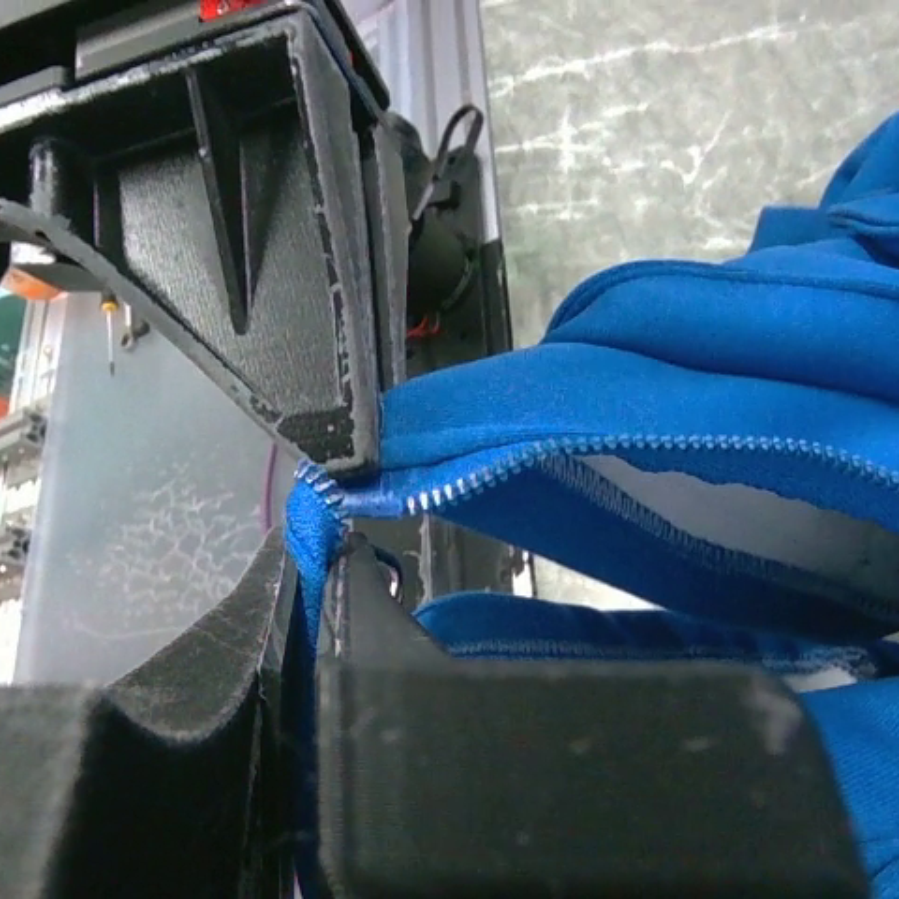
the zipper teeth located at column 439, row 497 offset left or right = right: 20 mm
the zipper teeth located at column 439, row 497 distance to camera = 138 mm
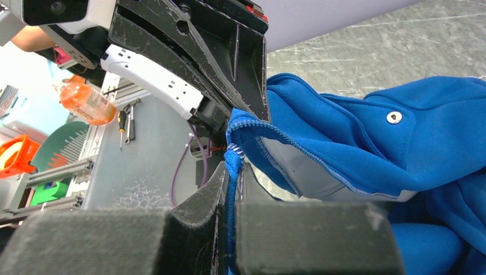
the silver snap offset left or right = right: 153 mm
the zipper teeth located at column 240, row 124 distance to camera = 139 mm
